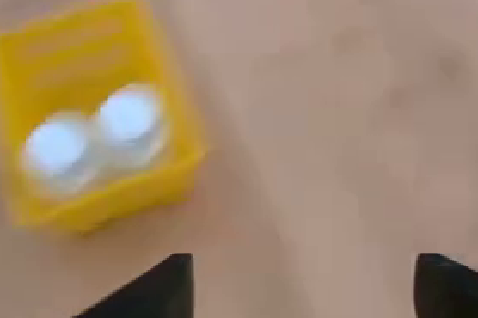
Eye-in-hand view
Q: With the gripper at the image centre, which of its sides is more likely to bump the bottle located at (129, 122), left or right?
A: left
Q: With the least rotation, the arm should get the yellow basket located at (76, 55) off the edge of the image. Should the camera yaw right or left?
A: right
